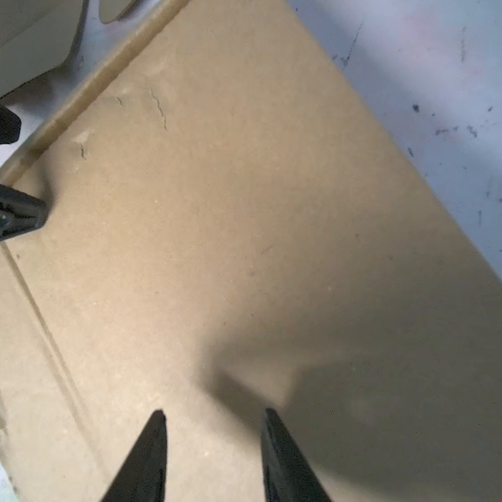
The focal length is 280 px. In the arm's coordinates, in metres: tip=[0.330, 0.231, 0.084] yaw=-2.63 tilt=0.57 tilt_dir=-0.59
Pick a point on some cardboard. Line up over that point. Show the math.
Cardboard: pixel (248, 265)
Where the gripper would land: (219, 402)
Gap right in the picture ~ 0.012 m
Gap up in the picture ~ 0.050 m
Picture right, in the arm's axes = (cos(yaw), sin(yaw)) = (cos(-2.63), sin(-2.63)) = (-0.872, -0.490)
Picture up, in the arm's axes = (-sin(yaw), cos(yaw)) = (0.490, -0.872)
Move = gap right * picture right + gap up * picture up = 0.012 * (-0.872, -0.490) + 0.050 * (0.490, -0.872) = (0.014, -0.049) m
Target = tip + move = (0.330, 0.231) + (0.014, -0.049) = (0.344, 0.182) m
Distance to move = sqrt(0.014**2 + (-0.049)**2) = 0.051 m
Lined up already (within 0.02 m)? 0.051 >= 0.02, so no
